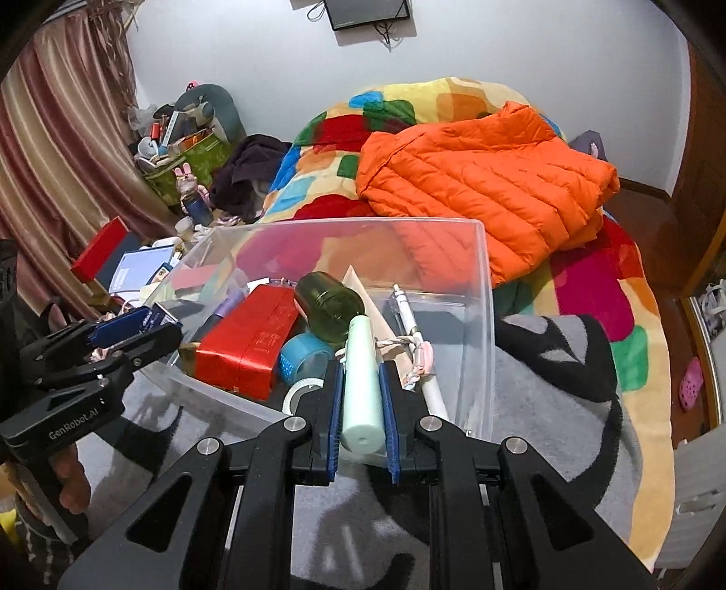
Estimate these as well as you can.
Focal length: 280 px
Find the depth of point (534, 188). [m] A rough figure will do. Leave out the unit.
0.31
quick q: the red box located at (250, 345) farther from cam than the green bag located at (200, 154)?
No.
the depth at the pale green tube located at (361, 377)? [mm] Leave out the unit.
109
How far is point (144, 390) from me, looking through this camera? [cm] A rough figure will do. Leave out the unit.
22
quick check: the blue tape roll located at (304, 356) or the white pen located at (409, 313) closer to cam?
blue tape roll
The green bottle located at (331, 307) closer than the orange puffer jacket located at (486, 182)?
Yes.
